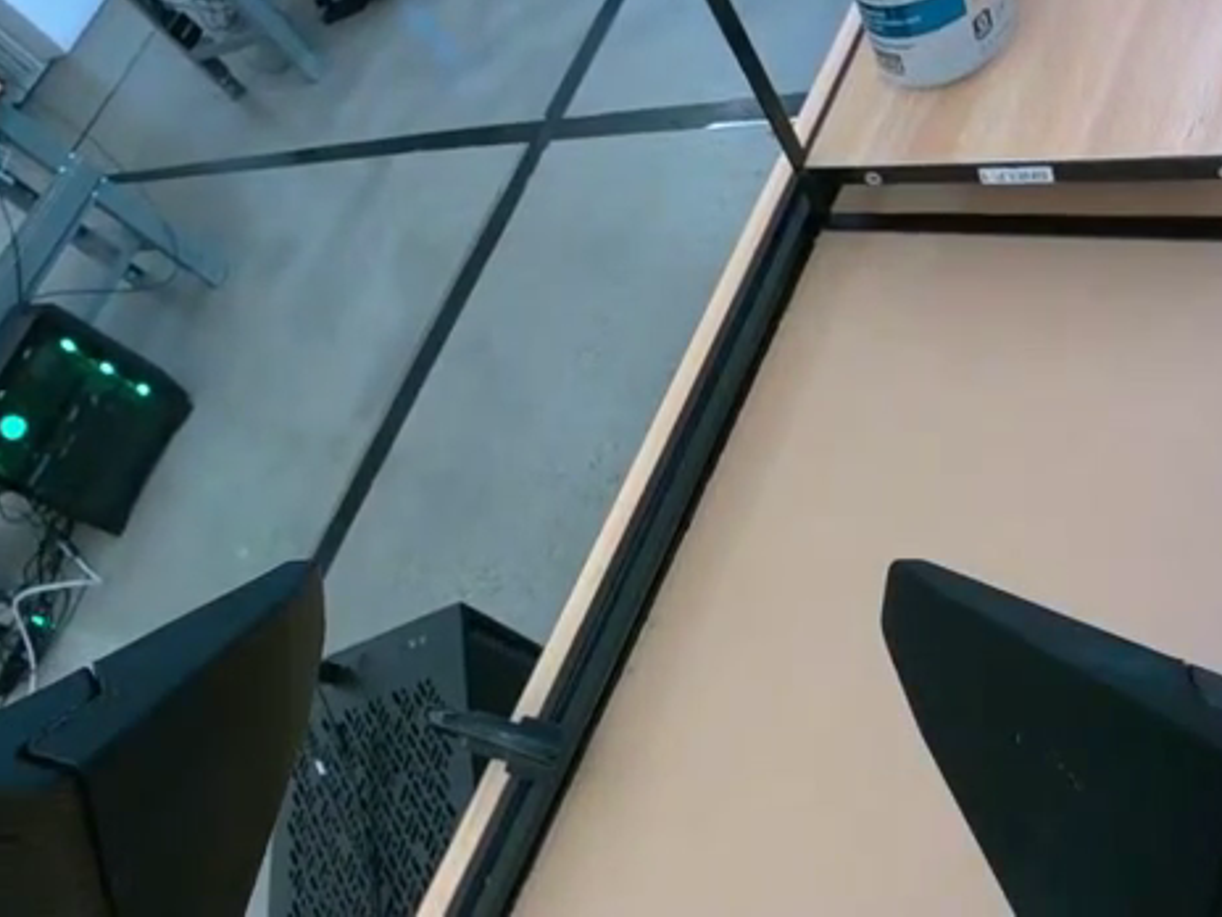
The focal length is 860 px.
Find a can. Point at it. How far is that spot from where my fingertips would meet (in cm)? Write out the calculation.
Where the fingertips would meet: at (605, 600), depth ≈ 11.0 cm
Can: at (936, 11), depth ≈ 36.2 cm
Forward = object depth - fingertip depth = 36.2 - 11.0 = 25.2 cm
Right of the fingertips ≈ 16.6 cm
Down from the fingertips ≈ -20.7 cm
Straight-line distance = sqrt(forward^2 + right^2 + down^2) = sqrt(25.2^2 + 16.6^2 + (-20.7)^2) = 36.6 cm
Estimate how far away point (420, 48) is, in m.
2.569
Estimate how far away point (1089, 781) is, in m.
0.073
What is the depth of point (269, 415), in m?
2.015
